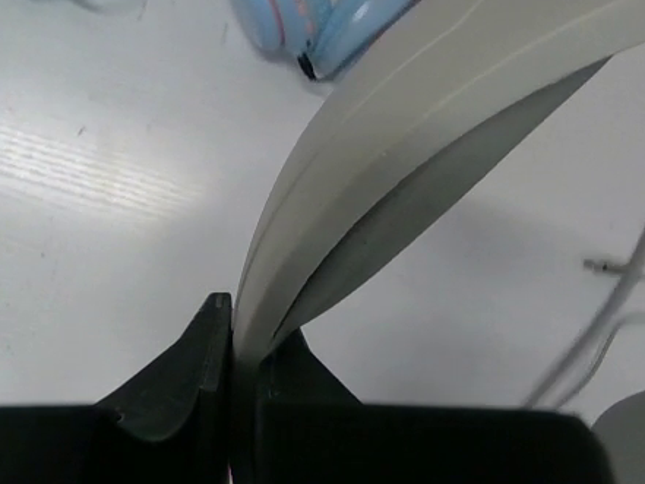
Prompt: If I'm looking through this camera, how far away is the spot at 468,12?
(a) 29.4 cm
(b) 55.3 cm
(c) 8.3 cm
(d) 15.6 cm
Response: c

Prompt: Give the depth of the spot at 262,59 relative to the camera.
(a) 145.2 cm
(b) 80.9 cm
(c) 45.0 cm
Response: c

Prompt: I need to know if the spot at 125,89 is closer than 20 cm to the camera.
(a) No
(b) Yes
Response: a

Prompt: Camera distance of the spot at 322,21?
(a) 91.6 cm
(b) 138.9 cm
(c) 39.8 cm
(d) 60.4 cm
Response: c

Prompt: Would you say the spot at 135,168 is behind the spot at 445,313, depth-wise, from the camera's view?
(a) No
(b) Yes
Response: a

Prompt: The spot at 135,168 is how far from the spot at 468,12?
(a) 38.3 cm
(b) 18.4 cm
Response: a

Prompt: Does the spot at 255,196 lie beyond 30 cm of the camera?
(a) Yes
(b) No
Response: a

